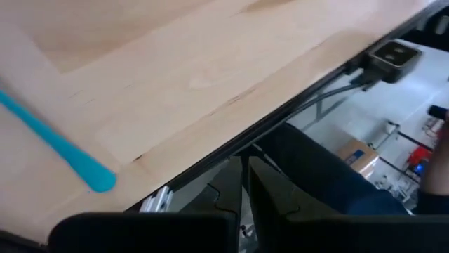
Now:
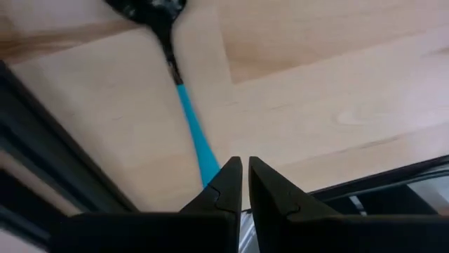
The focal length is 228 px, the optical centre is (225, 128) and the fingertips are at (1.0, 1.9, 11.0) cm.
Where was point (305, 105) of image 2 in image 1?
[151, 79]
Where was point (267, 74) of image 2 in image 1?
[96, 58]
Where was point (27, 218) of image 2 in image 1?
out of view
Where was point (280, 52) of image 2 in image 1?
[98, 34]
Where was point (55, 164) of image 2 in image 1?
out of view
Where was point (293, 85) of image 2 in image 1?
[128, 63]
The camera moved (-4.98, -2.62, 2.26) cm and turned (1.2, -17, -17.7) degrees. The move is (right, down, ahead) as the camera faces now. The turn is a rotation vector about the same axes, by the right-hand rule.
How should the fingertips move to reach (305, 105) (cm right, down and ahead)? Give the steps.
In image 1: (151, 79)
Lens distortion: small
Without the rotation = (151, 79) rotated by (-1.2, 17, 17.7) degrees = (237, 77)
Disparity in x = 237 - 305 = -68 px
Pixels from centre = 237 - 225 = 12 px
Depth = (focal length * move right - pixels from centre * move ahead) / disparity = (228 * (-4.98) - 12 * 2.26) / (-68) = (-1135.44 - 27.12) / (-68) = -1162.56 / (-68) = 17.1 cm
Right of the camera = (x - centre x) * depth / focal length = (305 - 225) * 17.1 / 228 = 6.0 cm
Down from the camera = (y - centre y) * depth / focal length = (105 - 128) * 17.1 / 228 = -1.7 cm
From the fingertips = (right, down, depth) - fingertips = (6.0, -1.7, 17.1) - (1.0, 1.9, 11.0) = (5.0, -3.6, 6.1) cm
Between the fingers? no
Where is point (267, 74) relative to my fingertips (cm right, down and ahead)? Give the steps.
In image 1: (96, 58)
Lens distortion: small
Without the rotation = (96, 58) rotated by (-1.2, 17, 17.7) degrees = (197, 47)
Disparity in x = 197 - 267 = -70 px
Pixels from centre = 197 - 225 = -28 px
Depth = (focal length * move right - pixels from centre * move ahead) / disparity = (228 * (-4.98) - (-28) * 2.26) / (-70) = (-1135.44 - (-63.28)) / (-70) = -1072.16 / (-70) = 15.3 cm
Right of the camera = (x - centre x) * depth / focal length = (267 - 225) * 15.3 / 228 = 2.8 cm
Down from the camera = (y - centre y) * depth / focal length = (74 - 128) * 15.3 / 228 = -3.6 cm
From the fingertips = (right, down, depth) - fingertips = (2.8, -3.6, 15.3) - (1.0, 1.9, 11.0) = (1.8, -5.5, 4.3) cm
Between the fingers? no
